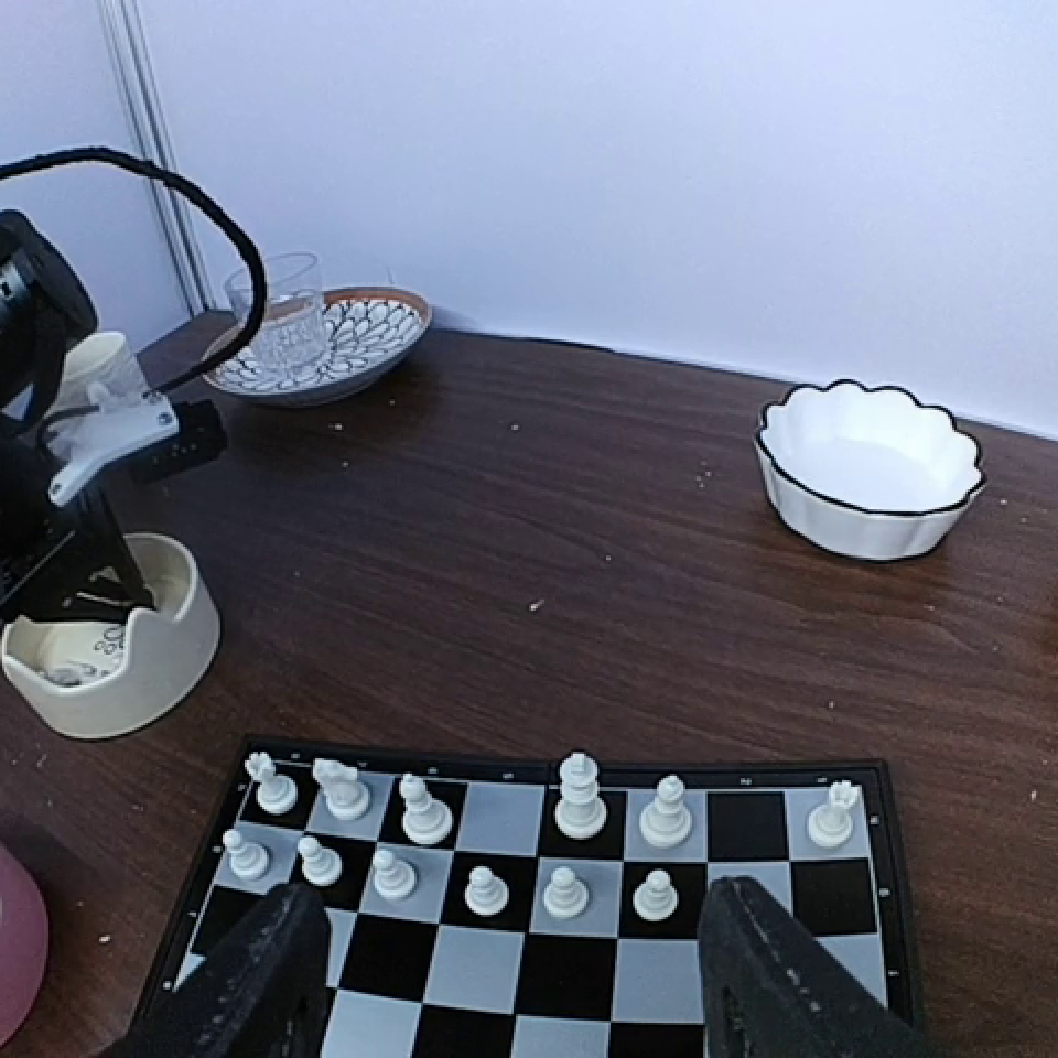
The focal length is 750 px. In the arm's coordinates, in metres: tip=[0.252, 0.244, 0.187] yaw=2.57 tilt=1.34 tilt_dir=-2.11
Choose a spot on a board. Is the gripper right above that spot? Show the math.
Board: pixel (430, 979)
Where the gripper would land: below the picture
Error right in the picture ≈ -0.050 m
Error up in the picture ≈ 0.045 m
Picture right, in the arm's axes = (cos(yaw), sin(yaw)) = (cos(2.57), sin(2.57)) = (-0.841, 0.541)
Picture up, in the arm's axes = (-sin(yaw), cos(yaw)) = (-0.541, -0.841)
Move = error right * picture right + error up * picture up = -0.050 * (-0.841, 0.541) + 0.045 * (-0.541, -0.841) = (0.018, -0.065) m
New position = tip + move = (0.252, 0.244) + (0.018, -0.065) = (0.270, 0.179) m
Distance to move = sqrt(0.018^2 + (-0.065)^2) = 0.067 m
Lined up (within 0.02 m)? 0.067 >= 0.02, so no
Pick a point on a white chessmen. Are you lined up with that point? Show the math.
White chessmen: pixel (832, 825)
Where the gripper would land: below the picture
Error right in the picture ≈ 0.099 m
Error up in the picture ≈ 0.086 m
Picture right, in the arm's axes = (cos(yaw), sin(yaw)) = (cos(2.57), sin(2.57)) = (-0.841, 0.541)
Picture up, in the arm's axes = (-sin(yaw), cos(yaw)) = (-0.541, -0.841)
Move = error right * picture right + error up * picture up = 0.099 * (-0.841, 0.541) + 0.086 * (-0.541, -0.841) = (-0.130, -0.019) m
New position = tip + move = (0.252, 0.244) + (-0.130, -0.019) = (0.122, 0.225) m
Distance to move = sqrt((-0.130)^2 + (-0.019)^2) = 0.131 m
Lined up (within 0.02 m)? 0.131 >= 0.02, so no
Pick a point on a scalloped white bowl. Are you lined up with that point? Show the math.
Scalloped white bowl: pixel (871, 472)
Where the gripper would land: below the picture
Error right in the picture ≈ 0.209 m
Error up in the picture ≈ 0.325 m
Picture right, in the arm's axes = (cos(yaw), sin(yaw)) = (cos(2.57), sin(2.57)) = (-0.841, 0.541)
Picture up, in the arm's axes = (-sin(yaw), cos(yaw)) = (-0.541, -0.841)
Move = error right * picture right + error up * picture up = 0.209 * (-0.841, 0.541) + 0.325 * (-0.541, -0.841) = (-0.352, -0.160) m
New position = tip + move = (0.252, 0.244) + (-0.352, -0.160) = (-0.100, 0.084) m
Distance to move = sqrt((-0.352)^2 + (-0.160)^2) = 0.387 m
Lined up (within 0.02 m)? 0.387 >= 0.02, so no
